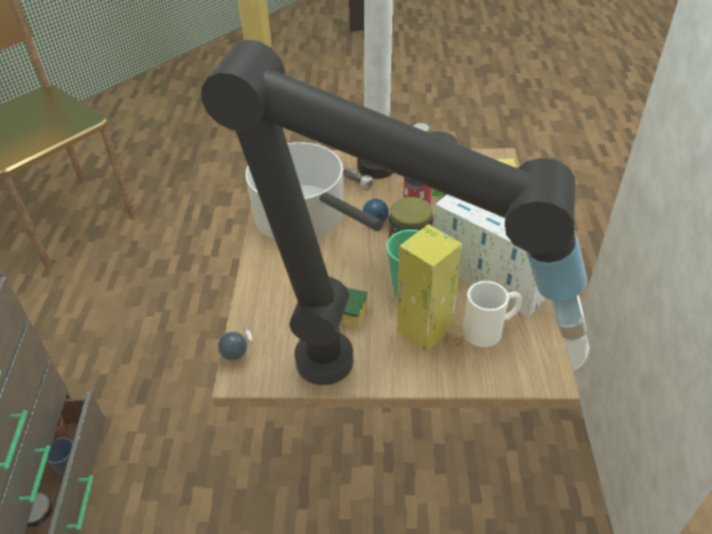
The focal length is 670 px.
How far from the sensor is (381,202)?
139.7cm

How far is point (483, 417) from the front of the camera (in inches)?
79.47

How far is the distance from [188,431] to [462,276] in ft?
3.642

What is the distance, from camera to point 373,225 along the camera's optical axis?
1.215 metres

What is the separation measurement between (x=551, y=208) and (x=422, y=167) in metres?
0.151

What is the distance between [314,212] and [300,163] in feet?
0.620

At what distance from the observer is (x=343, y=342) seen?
1.157 m

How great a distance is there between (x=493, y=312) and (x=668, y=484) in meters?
0.658

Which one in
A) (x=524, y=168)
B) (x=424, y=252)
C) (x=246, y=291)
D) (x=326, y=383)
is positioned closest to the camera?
(x=524, y=168)

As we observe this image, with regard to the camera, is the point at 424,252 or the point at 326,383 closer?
the point at 424,252

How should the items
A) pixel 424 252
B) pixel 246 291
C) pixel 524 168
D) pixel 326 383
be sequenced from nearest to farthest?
pixel 524 168 < pixel 424 252 < pixel 326 383 < pixel 246 291

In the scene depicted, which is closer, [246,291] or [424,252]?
[424,252]

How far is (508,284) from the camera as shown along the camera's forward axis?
1.223m

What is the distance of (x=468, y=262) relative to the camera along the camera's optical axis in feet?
4.140

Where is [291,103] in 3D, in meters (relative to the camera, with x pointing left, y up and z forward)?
(0.075, 0.191, 0.782)

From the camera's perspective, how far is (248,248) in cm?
138.6

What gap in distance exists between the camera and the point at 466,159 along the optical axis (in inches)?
30.35

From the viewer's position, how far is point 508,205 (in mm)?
771

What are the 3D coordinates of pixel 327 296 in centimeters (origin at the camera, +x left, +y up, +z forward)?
(4.3, -4.5, 103.0)

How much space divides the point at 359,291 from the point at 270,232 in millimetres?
267

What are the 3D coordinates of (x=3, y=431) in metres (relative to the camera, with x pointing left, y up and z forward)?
(0.816, -0.382, 1.548)

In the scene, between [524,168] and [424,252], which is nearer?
[524,168]

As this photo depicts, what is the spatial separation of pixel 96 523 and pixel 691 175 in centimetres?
168.5
